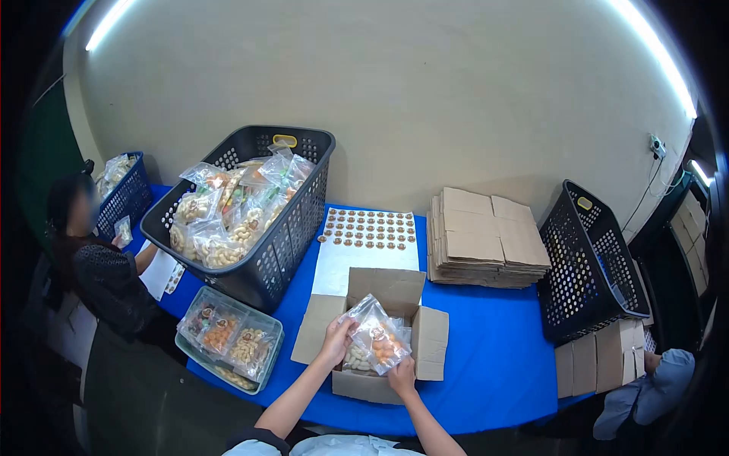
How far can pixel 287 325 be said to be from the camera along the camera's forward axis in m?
0.652

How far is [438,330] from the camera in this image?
56.3 cm

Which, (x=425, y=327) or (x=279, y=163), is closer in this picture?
(x=425, y=327)

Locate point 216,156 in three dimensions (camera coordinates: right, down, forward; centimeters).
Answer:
(-54.6, -26.9, 67.8)

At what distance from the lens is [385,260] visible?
2.647 ft

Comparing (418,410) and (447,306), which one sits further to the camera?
(447,306)

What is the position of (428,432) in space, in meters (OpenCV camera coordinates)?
(0.120, 0.405, 0.327)

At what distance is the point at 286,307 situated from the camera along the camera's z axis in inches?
26.83

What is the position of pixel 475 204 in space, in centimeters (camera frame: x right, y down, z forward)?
(39.3, -9.8, 79.0)

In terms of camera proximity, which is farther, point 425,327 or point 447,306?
point 447,306

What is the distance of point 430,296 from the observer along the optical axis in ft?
2.376

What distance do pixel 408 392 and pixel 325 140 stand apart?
72.0cm

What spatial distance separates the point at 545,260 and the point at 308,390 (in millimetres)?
792

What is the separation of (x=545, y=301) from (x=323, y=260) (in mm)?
830

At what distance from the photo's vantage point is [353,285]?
58.7 cm

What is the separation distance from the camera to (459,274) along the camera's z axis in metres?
0.702

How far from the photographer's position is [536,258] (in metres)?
0.625

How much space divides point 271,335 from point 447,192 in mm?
745

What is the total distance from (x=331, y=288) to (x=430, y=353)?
1.207 ft

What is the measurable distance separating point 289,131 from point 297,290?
536mm

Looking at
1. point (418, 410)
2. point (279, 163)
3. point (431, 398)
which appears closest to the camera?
point (418, 410)

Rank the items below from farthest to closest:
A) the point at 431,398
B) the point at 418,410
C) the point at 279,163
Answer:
the point at 279,163
the point at 431,398
the point at 418,410

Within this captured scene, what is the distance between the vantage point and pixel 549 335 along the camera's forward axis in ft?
1.839
